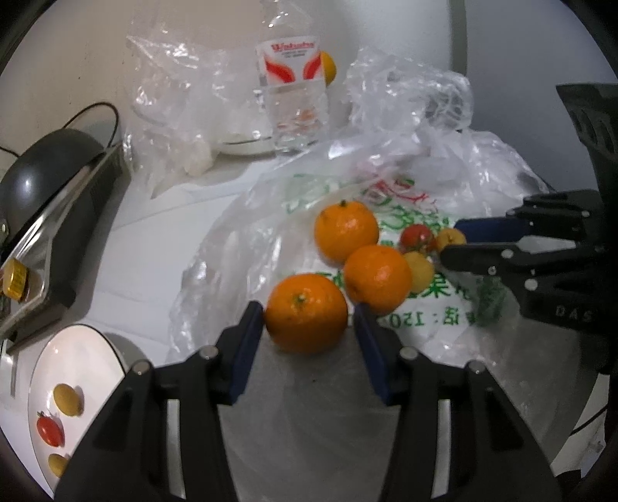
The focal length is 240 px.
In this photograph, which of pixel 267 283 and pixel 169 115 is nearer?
pixel 267 283

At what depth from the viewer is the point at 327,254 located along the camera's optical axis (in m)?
0.150

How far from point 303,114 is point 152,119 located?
16.3 centimetres

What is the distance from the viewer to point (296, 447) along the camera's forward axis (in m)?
0.090

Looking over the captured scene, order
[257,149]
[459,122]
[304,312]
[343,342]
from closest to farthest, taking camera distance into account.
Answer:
1. [304,312]
2. [343,342]
3. [459,122]
4. [257,149]

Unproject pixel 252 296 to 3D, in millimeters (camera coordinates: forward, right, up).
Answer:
(124, -29, -25)

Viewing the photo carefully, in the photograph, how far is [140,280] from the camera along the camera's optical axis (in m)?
0.179

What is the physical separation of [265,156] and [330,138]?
11.4 cm

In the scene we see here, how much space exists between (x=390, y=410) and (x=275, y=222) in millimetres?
132

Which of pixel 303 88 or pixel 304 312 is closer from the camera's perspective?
pixel 304 312

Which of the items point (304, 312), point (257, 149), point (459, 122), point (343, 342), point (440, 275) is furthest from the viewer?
point (257, 149)

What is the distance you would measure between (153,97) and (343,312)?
0.280m

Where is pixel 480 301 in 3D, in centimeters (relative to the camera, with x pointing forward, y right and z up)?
(13.0, 12.1, -3.6)

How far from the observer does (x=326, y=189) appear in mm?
173

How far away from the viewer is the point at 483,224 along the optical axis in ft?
0.430

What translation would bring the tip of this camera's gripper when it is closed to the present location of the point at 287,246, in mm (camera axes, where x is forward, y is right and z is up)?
(22, -12, 37)

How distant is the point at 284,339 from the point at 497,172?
228mm

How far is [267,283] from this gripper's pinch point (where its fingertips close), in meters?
0.027

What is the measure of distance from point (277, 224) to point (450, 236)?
11.7cm

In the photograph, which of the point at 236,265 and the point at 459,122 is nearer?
the point at 236,265

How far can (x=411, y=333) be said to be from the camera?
0.127 m

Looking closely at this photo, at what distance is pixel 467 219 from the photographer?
0.465ft

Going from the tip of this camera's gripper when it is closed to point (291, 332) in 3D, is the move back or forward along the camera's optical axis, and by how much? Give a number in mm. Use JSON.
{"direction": "back", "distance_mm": 26}

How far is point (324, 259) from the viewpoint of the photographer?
0.554 ft

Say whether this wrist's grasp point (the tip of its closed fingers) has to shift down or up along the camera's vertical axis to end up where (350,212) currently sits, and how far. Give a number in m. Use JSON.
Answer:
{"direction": "up", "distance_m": 0.059}

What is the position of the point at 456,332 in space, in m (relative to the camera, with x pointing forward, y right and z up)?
(0.121, 0.094, -0.052)

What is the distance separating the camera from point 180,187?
0.288 meters
